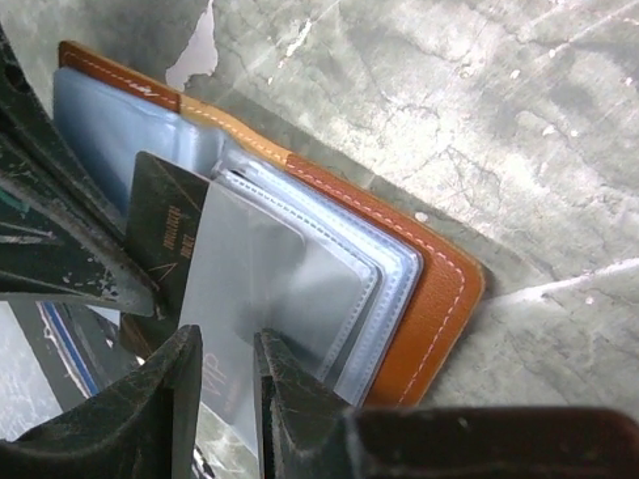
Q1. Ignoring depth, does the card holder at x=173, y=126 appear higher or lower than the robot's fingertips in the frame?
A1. Higher.

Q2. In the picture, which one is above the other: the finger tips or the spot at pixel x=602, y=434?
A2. The finger tips.

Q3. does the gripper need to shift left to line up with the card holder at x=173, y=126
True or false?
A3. True.

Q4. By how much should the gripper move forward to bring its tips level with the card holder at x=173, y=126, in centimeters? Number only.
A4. 4.9

